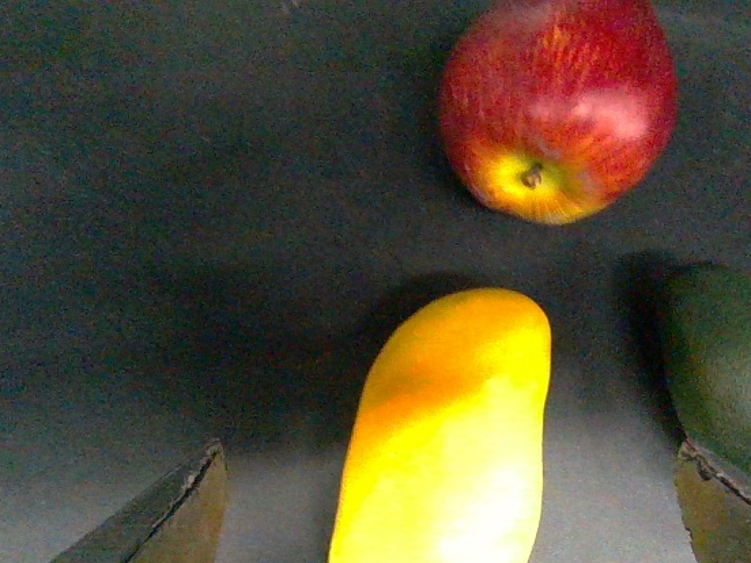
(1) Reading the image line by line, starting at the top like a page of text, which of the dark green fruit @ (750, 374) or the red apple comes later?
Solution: the dark green fruit
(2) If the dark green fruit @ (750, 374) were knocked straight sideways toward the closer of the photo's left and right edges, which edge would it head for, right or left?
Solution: right
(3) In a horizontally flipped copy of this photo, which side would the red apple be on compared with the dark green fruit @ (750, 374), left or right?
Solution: right
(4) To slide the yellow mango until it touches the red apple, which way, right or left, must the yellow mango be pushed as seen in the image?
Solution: right
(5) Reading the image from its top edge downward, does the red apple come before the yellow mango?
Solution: yes
